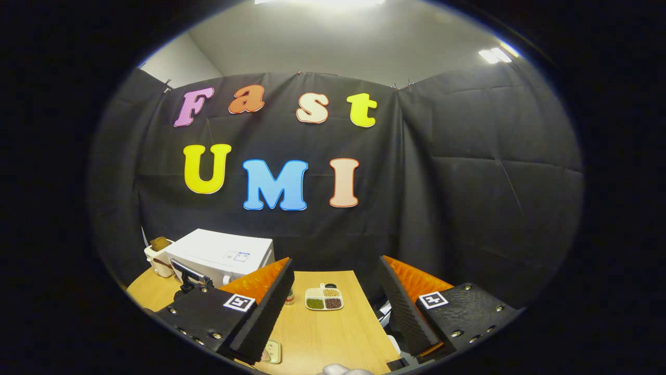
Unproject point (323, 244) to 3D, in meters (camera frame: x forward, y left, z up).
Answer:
(0.898, 0.060, -0.336)

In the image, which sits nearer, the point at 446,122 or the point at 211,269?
the point at 211,269

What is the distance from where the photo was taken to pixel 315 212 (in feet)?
2.91

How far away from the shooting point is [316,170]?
2.888 ft

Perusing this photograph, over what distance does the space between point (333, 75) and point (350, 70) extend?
41.0 cm

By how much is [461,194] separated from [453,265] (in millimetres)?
365

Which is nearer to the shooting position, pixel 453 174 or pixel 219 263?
pixel 219 263

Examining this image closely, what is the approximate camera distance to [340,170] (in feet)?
2.96

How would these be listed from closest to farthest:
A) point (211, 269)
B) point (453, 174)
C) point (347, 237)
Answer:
point (211, 269), point (453, 174), point (347, 237)

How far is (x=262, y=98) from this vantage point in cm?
78.5

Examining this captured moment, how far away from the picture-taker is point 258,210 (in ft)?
2.71

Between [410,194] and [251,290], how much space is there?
33.42 inches

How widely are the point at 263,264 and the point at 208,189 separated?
23.45 inches

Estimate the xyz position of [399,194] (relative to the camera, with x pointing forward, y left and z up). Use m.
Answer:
(0.906, -0.378, -0.017)

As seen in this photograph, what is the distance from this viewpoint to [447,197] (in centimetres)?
62.2

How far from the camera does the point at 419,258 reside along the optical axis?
2.288ft

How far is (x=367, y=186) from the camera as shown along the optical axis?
0.94m
